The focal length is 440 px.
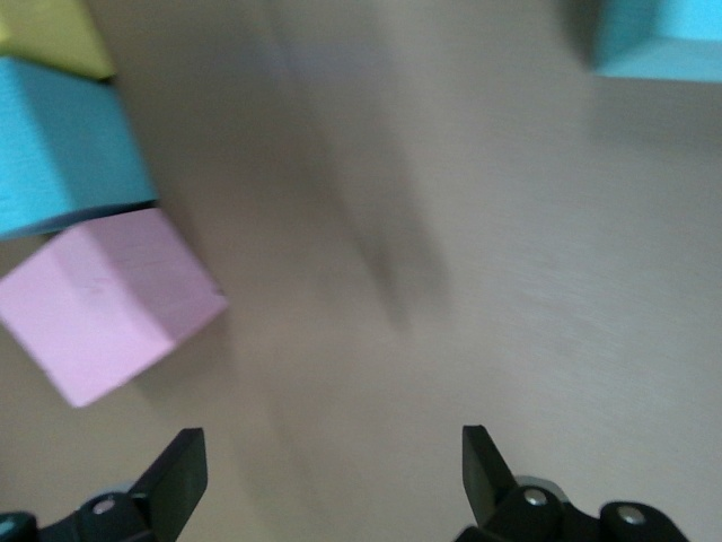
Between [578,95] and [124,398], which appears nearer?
[578,95]

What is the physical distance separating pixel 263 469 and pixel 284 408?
4.6 cm

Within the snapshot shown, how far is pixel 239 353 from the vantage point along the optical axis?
9.64 inches

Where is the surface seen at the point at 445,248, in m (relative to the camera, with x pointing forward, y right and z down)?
(0.214, 0.040, -0.012)

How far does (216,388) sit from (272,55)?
0.594 feet

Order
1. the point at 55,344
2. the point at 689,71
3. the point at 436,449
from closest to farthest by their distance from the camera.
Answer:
the point at 689,71, the point at 55,344, the point at 436,449

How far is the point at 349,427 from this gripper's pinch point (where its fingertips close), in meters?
0.09

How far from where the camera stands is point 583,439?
0.751ft

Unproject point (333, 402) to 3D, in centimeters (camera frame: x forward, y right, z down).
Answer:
(24.4, -1.7, 7.3)

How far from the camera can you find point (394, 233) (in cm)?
21.6

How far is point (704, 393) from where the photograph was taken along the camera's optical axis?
215 mm

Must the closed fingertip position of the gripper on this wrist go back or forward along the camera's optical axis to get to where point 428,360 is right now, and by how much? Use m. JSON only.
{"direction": "forward", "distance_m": 0.066}

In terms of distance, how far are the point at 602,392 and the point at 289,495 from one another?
0.618ft

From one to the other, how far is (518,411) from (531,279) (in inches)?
2.85

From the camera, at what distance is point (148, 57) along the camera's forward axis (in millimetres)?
211

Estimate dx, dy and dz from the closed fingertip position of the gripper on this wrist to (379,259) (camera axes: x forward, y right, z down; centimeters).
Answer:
(5.6, 1.9, -6.7)

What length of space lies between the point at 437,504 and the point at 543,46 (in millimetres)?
243

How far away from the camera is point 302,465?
0.845 ft

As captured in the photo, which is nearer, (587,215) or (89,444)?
(587,215)

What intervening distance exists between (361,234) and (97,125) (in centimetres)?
13.3

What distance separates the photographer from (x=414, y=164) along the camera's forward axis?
206 millimetres

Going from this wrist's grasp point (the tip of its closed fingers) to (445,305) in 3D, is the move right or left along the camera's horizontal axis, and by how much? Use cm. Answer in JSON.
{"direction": "right", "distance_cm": 5.2}

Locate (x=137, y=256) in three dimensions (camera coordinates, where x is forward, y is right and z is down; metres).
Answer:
(0.198, -0.103, -0.007)

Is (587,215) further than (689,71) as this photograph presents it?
Yes

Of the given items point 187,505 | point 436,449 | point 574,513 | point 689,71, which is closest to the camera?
point 574,513

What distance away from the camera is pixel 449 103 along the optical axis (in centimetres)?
19.8

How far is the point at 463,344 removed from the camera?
0.23m
